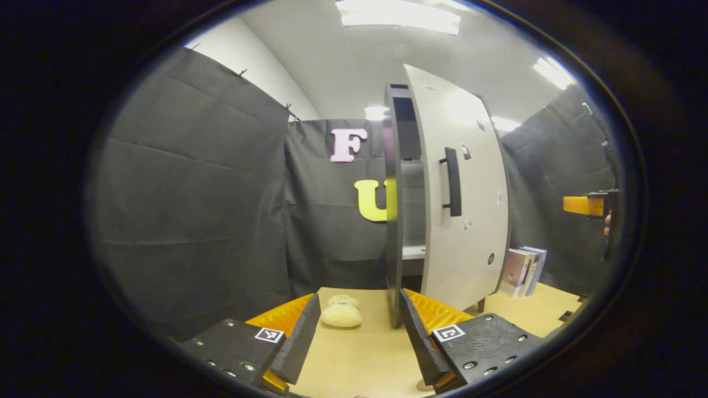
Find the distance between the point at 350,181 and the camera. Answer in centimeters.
132.2 cm.
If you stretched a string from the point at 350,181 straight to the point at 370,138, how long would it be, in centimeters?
48.2 cm.
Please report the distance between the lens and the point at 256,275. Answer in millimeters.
842 mm.
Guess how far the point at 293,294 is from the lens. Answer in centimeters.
111.6 cm.
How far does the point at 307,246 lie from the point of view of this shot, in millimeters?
1160 mm.
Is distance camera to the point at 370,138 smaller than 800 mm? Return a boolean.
False
